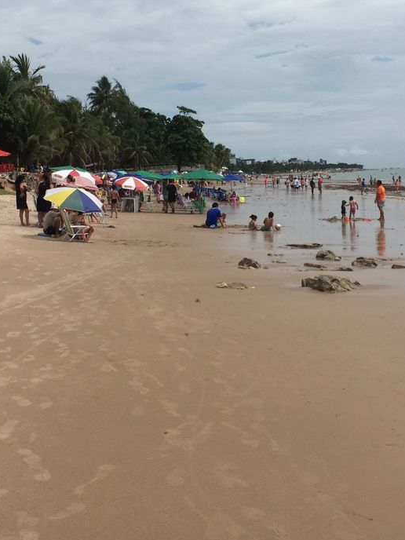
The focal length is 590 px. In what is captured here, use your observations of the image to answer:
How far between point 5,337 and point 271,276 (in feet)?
20.0

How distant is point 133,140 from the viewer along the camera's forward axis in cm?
7198

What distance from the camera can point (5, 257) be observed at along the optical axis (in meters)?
12.3

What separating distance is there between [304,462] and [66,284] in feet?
22.7

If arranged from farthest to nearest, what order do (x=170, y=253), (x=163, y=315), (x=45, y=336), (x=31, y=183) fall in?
1. (x=31, y=183)
2. (x=170, y=253)
3. (x=163, y=315)
4. (x=45, y=336)

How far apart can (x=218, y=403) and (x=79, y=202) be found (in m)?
11.5

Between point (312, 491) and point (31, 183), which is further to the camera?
point (31, 183)

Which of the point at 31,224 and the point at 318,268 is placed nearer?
the point at 318,268

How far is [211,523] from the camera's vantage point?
339cm

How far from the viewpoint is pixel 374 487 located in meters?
3.77

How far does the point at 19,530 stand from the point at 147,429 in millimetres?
1382

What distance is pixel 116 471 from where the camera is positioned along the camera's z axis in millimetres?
3933

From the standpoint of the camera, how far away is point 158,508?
3.53 m

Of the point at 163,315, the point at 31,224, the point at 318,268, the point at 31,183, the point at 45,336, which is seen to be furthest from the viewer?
the point at 31,183

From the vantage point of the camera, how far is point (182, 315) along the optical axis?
8.23 meters

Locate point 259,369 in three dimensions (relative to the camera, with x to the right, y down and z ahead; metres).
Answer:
(0.57, 0.98, 6.02)

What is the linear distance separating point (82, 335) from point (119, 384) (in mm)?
1682

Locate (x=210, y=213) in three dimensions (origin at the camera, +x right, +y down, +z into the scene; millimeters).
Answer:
(322, -2195, 22721)

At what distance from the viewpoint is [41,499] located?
142 inches

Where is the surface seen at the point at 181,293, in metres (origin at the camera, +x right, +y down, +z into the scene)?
(-0.34, 0.36, 9.90)

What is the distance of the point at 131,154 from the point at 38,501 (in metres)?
69.3

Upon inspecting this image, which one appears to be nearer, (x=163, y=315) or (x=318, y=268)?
(x=163, y=315)

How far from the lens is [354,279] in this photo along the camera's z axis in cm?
1139
